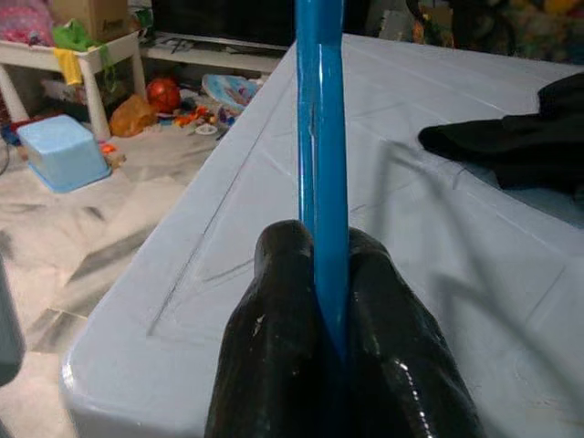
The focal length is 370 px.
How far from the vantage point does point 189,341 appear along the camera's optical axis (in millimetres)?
157

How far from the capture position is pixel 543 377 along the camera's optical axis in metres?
0.163

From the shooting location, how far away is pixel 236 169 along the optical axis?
27.7 cm

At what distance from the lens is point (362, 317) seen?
62 mm

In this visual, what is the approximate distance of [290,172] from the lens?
28.3 centimetres

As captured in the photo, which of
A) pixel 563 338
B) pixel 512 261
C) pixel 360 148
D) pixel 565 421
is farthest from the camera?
pixel 360 148

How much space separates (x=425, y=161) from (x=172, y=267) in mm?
233

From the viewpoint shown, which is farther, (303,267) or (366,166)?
(366,166)

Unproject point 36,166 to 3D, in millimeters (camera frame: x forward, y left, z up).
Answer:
(1457, 1016, 201)

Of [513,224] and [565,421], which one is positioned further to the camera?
[513,224]

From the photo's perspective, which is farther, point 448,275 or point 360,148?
point 360,148

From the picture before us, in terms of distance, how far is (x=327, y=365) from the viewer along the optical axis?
6.4 centimetres

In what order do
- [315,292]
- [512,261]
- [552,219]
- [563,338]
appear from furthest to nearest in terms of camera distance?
1. [552,219]
2. [512,261]
3. [563,338]
4. [315,292]

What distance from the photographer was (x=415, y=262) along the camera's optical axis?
0.703 ft

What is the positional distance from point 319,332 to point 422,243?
183 millimetres

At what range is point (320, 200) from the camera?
2.97 inches

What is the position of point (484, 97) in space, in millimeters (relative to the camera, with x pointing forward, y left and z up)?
(507, -265, 166)

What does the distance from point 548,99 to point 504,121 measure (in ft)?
0.113

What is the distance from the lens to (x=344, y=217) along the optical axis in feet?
0.243

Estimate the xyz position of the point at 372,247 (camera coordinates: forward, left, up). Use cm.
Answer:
(7.7, -1.6, -0.6)

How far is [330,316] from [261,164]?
23.1 centimetres

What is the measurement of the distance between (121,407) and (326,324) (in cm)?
11.0

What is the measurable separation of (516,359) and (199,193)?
19.9cm
